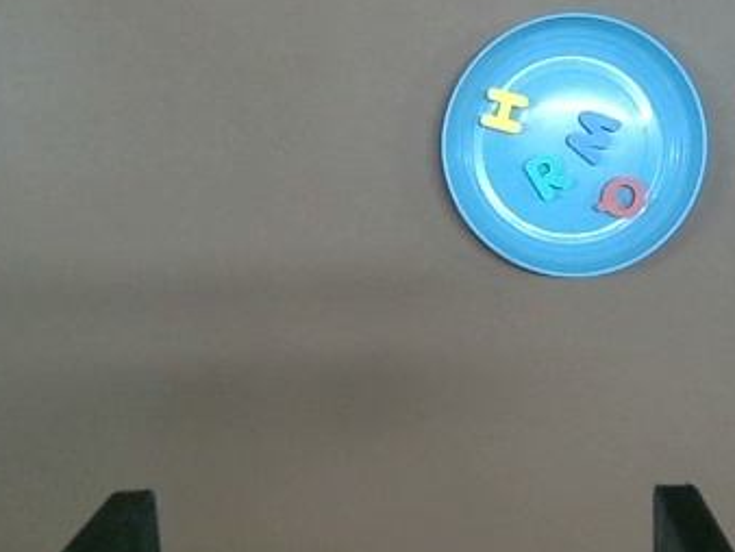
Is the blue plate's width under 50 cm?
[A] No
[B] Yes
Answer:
B
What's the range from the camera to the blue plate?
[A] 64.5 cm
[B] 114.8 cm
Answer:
A
